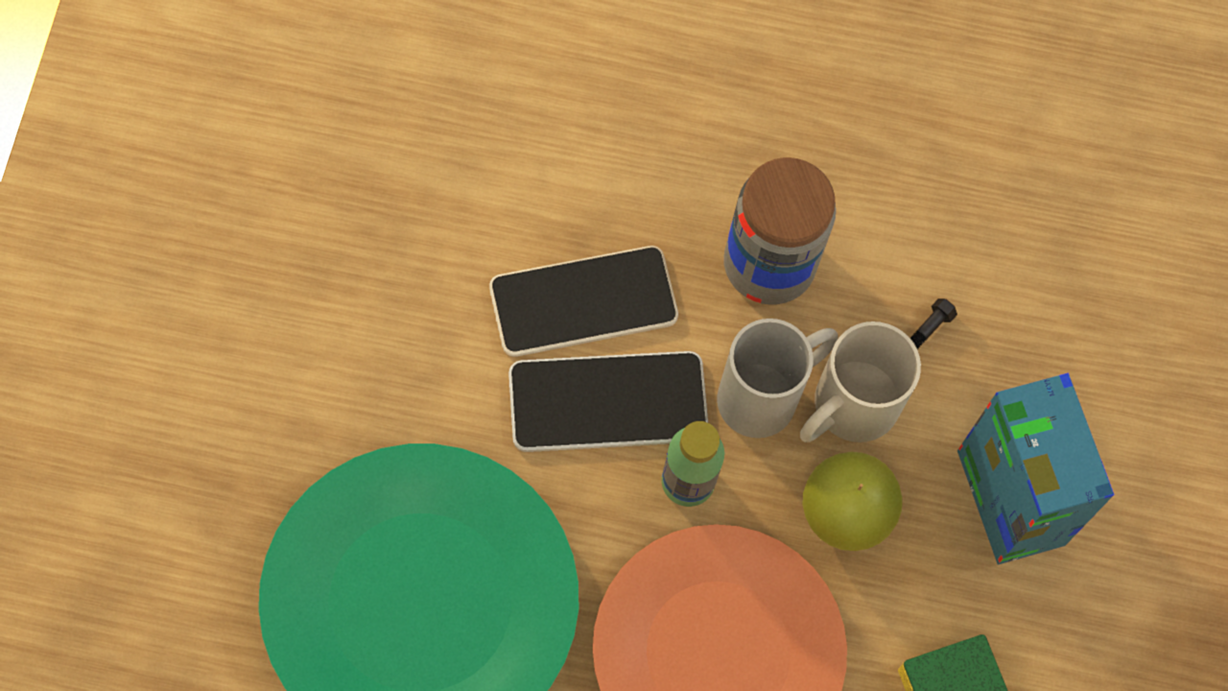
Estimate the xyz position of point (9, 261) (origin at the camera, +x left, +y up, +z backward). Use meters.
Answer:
(0.506, 0.070, -1.868)

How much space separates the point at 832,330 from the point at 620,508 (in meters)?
0.225

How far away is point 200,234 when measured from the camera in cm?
188.5

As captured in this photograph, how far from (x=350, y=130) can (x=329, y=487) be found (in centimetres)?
32.5

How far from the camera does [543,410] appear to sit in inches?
72.43

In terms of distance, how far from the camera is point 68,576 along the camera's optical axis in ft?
5.847

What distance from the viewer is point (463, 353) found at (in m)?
1.861

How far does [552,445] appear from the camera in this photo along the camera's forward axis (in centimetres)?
183.0

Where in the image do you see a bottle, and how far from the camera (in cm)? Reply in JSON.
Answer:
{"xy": [693, 464], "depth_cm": 173.9}

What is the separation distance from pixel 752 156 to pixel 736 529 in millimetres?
338

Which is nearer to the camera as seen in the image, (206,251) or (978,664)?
(978,664)

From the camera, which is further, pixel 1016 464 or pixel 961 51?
pixel 961 51

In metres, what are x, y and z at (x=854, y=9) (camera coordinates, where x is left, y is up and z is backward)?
(-0.214, 0.299, -1.988)

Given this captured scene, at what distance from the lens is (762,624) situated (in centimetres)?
179.3

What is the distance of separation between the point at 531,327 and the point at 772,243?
0.226m

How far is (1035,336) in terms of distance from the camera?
189.2 cm

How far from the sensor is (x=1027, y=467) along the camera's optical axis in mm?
1688

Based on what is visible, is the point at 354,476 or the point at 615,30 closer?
the point at 354,476

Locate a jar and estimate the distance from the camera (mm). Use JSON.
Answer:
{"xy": [779, 230], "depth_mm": 1761}
